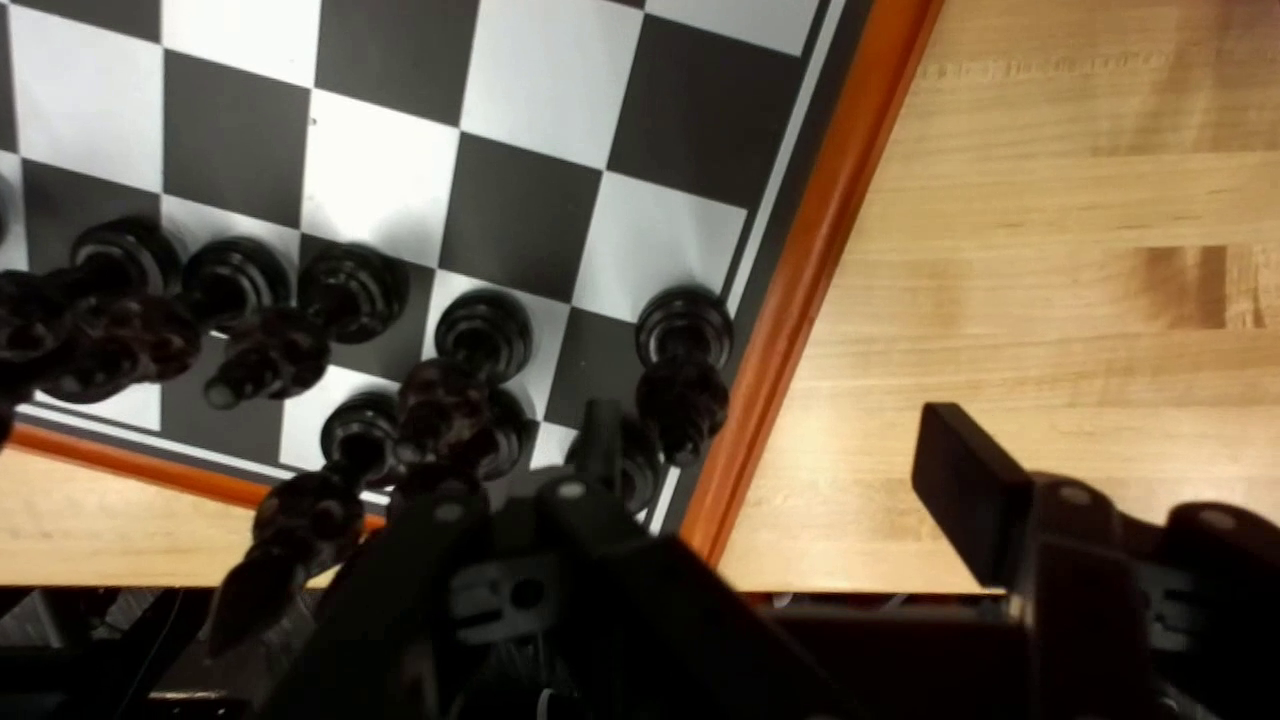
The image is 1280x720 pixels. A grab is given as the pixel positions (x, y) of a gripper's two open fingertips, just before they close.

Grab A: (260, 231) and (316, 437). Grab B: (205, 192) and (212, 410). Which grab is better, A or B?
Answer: A

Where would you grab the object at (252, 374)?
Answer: [[232, 267], [356, 407]]

